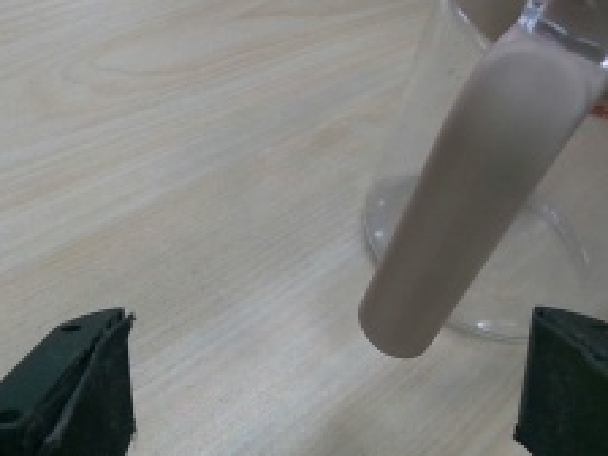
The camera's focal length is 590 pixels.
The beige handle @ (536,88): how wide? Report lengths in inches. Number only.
0.7
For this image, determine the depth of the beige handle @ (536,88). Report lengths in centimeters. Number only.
8.7
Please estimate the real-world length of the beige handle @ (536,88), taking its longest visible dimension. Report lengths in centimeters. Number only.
6.6
